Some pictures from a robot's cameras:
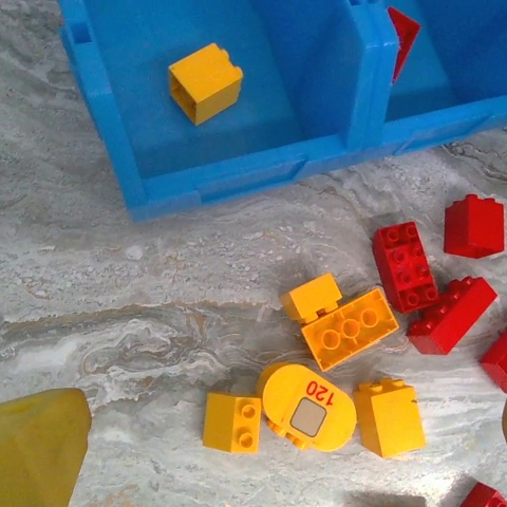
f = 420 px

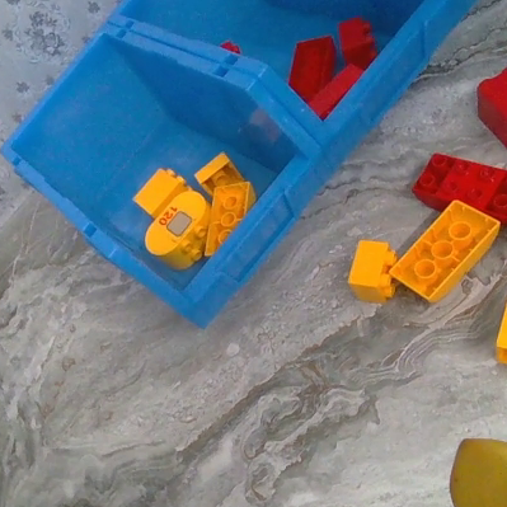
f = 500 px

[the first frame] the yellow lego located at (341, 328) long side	6.3 centimetres
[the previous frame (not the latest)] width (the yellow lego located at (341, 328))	3.2 centimetres
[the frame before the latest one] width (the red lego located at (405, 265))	3.7 centimetres
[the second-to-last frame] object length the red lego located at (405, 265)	6.5 centimetres
